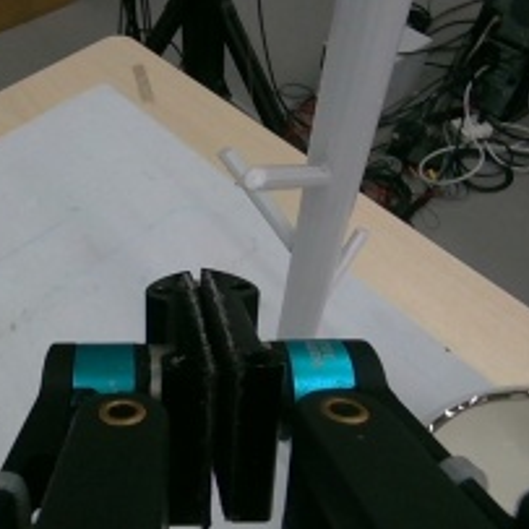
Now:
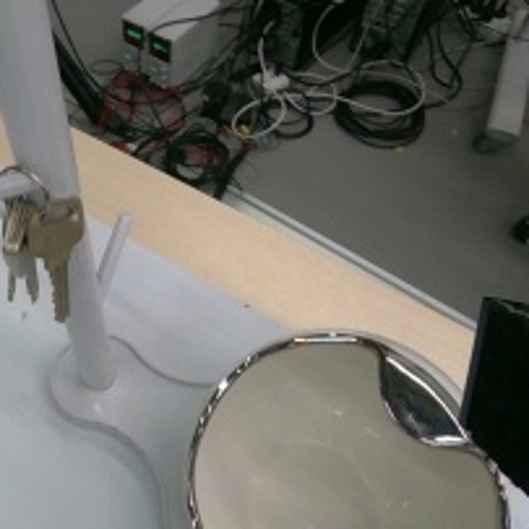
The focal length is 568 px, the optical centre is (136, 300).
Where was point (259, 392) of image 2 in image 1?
[470, 435]
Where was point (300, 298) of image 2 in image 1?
[509, 354]
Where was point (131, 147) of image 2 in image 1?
hidden
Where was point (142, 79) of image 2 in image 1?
hidden
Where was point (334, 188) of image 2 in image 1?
[525, 253]
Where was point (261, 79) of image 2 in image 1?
[461, 125]
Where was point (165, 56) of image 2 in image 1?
hidden
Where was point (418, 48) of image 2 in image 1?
out of view
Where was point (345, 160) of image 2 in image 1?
out of view
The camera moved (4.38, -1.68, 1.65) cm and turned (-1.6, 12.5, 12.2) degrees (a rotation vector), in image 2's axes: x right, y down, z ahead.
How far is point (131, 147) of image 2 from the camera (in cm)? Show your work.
In image 1: hidden, so can't triangulate
Depth by eye ≈ 134.6 cm
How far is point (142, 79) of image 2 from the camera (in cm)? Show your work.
In image 1: hidden, so can't triangulate
Depth by eye ≈ 148.6 cm
